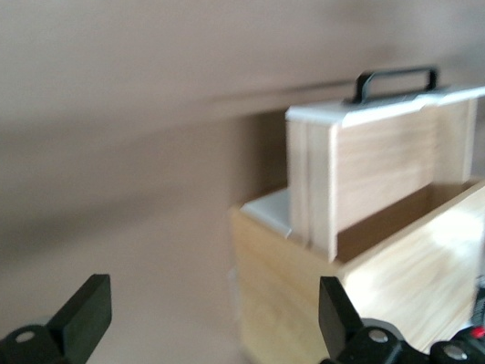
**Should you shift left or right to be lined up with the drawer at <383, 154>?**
right

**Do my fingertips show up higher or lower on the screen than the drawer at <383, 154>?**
lower

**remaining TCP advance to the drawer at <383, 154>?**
about 14.6 in

